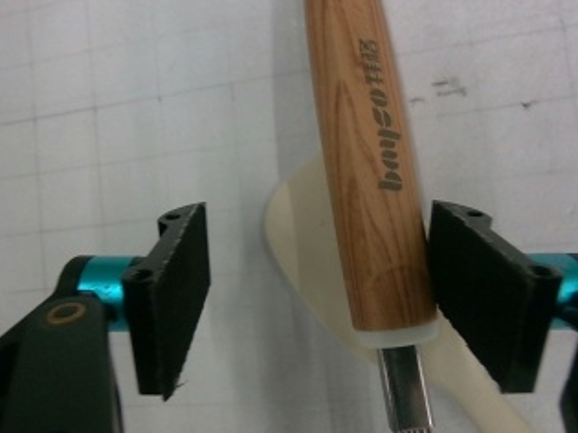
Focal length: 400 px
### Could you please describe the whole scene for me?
A wooden handle with dark lettering and a shiny metal shaft lies between the two black fingers of a gripper with teal parts. Under it is a cream-coloured utensil with a broad, rounded end. Both rest on a whitish surface marked with a faint grid and a few dark smudges.

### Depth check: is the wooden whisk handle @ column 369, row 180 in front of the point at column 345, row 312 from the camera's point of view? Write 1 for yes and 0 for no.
1

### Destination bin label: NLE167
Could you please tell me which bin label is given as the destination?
The destination bin label is NLE167.

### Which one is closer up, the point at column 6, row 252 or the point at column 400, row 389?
The point at column 400, row 389.

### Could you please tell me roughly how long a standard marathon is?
About 42.2 kilometres.

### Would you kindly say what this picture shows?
It shows a utensil with a wooden handle between two black gripper fingers, above a cream-coloured utensil on a white surface with grid lines.

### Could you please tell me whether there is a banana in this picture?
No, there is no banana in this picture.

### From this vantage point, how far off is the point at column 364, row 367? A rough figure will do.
About 12cm.

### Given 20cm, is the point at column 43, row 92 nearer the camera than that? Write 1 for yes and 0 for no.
1

